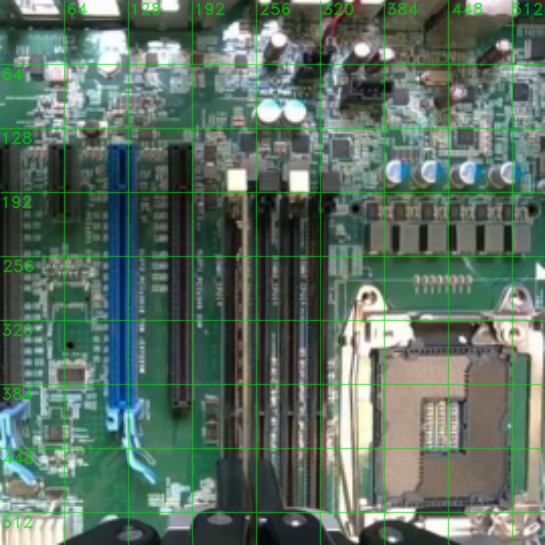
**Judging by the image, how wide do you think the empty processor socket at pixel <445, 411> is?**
1.9 inches

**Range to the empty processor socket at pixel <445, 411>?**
7.9 inches

